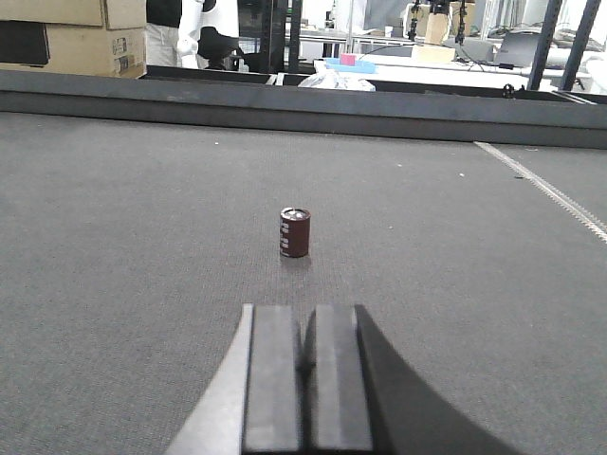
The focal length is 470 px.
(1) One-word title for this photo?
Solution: Alone
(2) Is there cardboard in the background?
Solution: Yes, at the top left
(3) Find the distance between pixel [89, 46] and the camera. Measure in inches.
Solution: 34.7 in
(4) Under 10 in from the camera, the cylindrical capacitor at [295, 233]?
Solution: no
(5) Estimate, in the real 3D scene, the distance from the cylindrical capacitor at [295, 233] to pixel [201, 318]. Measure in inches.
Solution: 4.9 in
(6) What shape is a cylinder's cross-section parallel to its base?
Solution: A circle
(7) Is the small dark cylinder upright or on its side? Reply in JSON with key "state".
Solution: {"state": "upright"}
